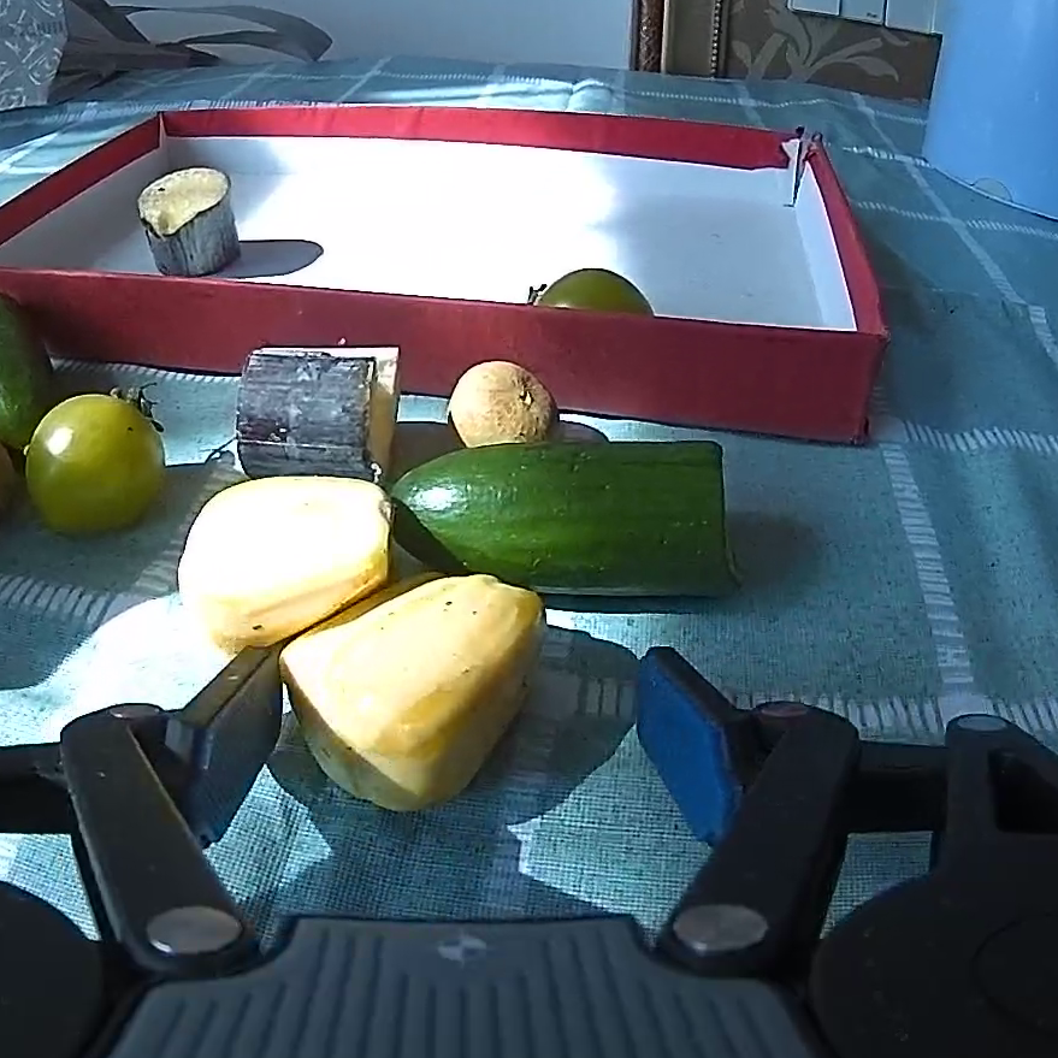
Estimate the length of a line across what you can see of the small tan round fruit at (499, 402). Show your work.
Real span ≈ 2.6 cm
Opposite edges: (448, 406), (553, 399)
Apparent span = √((553 − 448)² + (406 − 399)²) = 105 px
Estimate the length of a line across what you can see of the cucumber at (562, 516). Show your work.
Real span ≈ 3.2 cm
Opposite edges: (562, 443), (564, 592)
Apparent span = √((564 − 562)² + (592 − 443)²) = 149 px
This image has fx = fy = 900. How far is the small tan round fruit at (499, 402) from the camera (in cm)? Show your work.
Depth = focal length × real span / apparent span = 900 × 2.6 / 105 = 22.3 cm
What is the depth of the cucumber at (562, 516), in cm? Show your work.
Depth = focal length × real span / apparent span = 900 × 3.2 / 149 = 19.3 cm
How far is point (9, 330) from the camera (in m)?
0.24
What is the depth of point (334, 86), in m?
0.60
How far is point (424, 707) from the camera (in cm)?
12.2
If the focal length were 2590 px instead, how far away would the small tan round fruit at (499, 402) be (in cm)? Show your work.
Depth = focal length × real span / apparent span = 2590 × 2.6 / 105 = 64.1 cm
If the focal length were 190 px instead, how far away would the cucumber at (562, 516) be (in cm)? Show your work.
Depth = focal length × real span / apparent span = 190 × 3.2 / 149 = 4.1 cm
